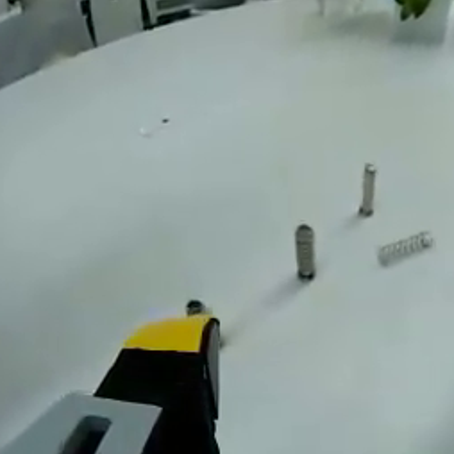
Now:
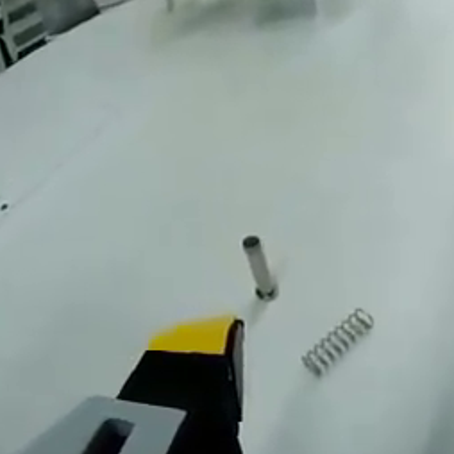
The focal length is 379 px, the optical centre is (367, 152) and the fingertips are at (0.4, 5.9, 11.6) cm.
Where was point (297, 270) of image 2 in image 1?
[392, 203]
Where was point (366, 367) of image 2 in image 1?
[419, 267]
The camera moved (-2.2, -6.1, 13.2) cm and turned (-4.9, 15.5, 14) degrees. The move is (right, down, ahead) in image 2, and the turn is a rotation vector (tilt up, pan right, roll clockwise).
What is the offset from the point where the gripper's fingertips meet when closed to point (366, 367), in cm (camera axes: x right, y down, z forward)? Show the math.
In image 1: (419, 267)
Lens distortion: too large to triangulate
Depth ≈ 21.1 cm
Right of the camera ≈ -0.1 cm
Down from the camera ≈ 13.5 cm
Offset = (right, down, depth) − fingertips = (-0.1, 13.5, 21.1) − (0.4, 5.9, 11.6) = (-0.5, 7.6, 9.5) cm
Would the fingertips close on that exact spot? no
